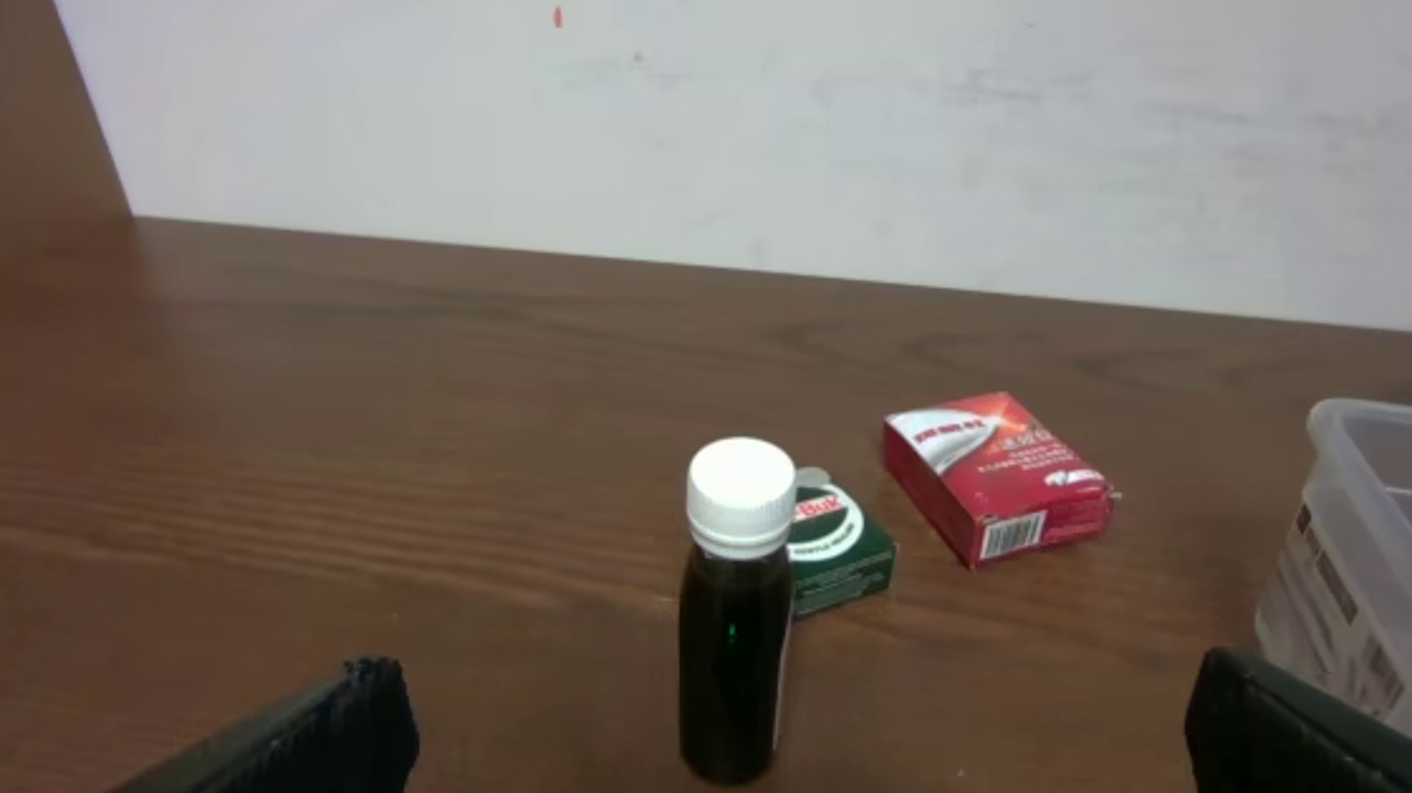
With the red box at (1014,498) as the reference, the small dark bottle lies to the left in the picture.
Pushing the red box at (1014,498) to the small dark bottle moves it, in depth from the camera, closer
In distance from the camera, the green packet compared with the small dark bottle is farther.
